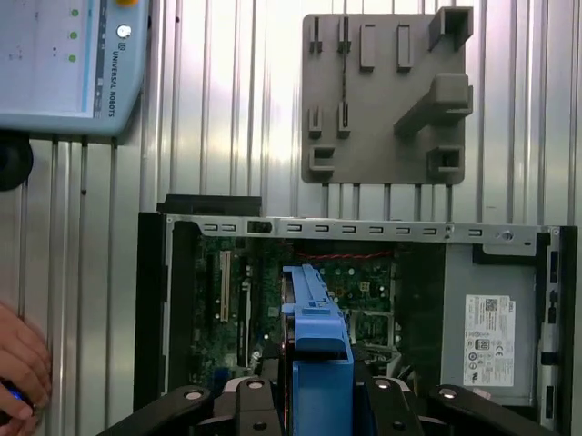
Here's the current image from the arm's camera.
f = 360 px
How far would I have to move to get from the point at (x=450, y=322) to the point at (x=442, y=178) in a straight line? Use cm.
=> approx 21.5cm
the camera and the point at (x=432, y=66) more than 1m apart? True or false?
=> false
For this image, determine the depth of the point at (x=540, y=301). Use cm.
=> Its depth is about 30.1cm.
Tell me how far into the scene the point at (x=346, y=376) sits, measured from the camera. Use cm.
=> Close to 12.4cm.
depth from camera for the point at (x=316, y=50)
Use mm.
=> 462mm, roughly.
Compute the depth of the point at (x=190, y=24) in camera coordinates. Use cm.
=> Looks like 47.4cm.
